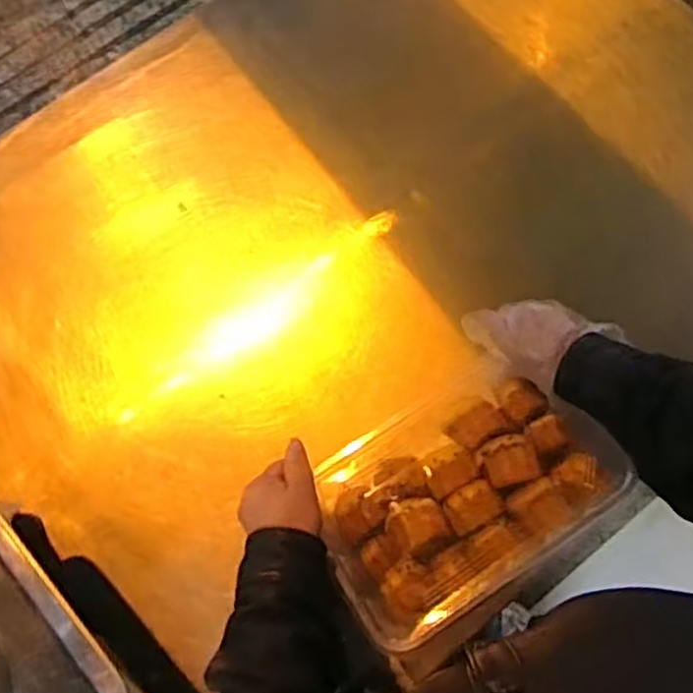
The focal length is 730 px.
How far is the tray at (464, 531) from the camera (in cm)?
56.8
